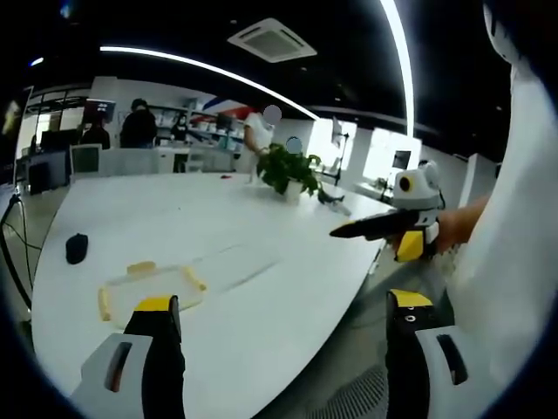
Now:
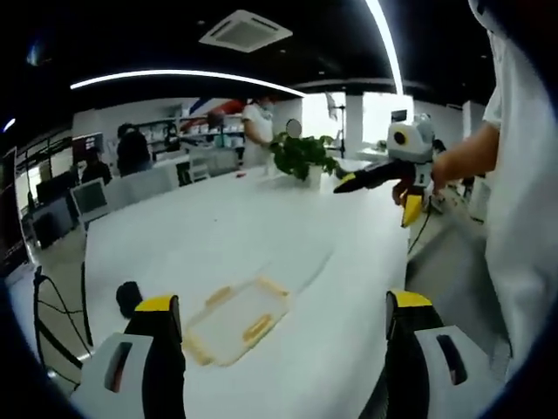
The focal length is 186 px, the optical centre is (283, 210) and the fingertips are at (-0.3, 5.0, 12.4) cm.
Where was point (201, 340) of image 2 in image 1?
[110, 300]
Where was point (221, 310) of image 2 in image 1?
[140, 282]
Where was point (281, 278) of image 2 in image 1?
[206, 273]
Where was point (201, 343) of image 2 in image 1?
[109, 302]
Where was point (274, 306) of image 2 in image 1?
[187, 295]
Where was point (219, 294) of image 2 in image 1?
[141, 266]
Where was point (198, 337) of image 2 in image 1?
[109, 296]
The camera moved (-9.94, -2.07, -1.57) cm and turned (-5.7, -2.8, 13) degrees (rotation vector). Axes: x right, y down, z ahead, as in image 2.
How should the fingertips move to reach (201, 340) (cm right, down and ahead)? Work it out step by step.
In image 1: (110, 300)
Lens distortion: too large to triangulate
Depth by eye ≈ 21.7 cm
Right of the camera ≈ -12.9 cm
Down from the camera ≈ 20.5 cm
Offset = (right, down, depth) - fingertips = (-12.9, 20.5, 21.7) - (-0.3, 5.0, 12.4) = (-12.6, 15.5, 9.3) cm
Would closing now pinch that exact spot? no
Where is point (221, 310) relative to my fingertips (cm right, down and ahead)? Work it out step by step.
In image 1: (140, 282)
Lens distortion: too large to triangulate
Depth by eye ≈ 28.2 cm
Right of the camera ≈ -11.1 cm
Down from the camera ≈ 17.8 cm
Offset = (right, down, depth) - fingertips = (-11.1, 17.8, 28.2) - (-0.3, 5.0, 12.4) = (-10.8, 12.8, 15.8) cm
Would closing now pinch that exact spot? no
